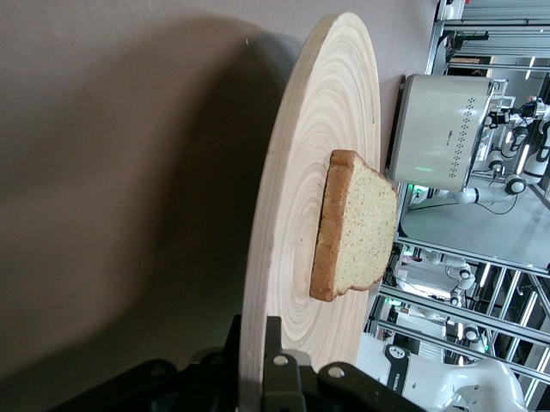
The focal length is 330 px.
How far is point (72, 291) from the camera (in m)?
0.115
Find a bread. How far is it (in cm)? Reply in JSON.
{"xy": [357, 223], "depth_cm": 27.3}
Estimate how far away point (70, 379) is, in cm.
12.1
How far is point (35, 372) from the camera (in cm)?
10.8
